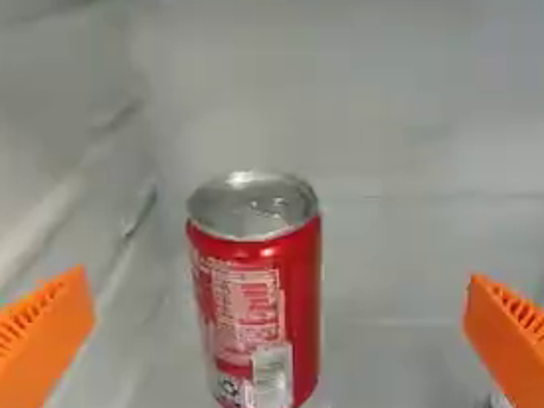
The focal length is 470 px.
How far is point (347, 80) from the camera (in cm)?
38.1
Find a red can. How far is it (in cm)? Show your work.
Location: (254, 226)
Edges: (194, 294), (319, 294)
Size in the image = 319 - 194 = 125 px
Actual size ≈ 5.3 cm
Distance from the camera = focal length × actual size / size in the image = 470 × 5.3 / 125 = 19.9 cm
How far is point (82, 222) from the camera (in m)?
0.278
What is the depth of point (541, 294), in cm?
46.0
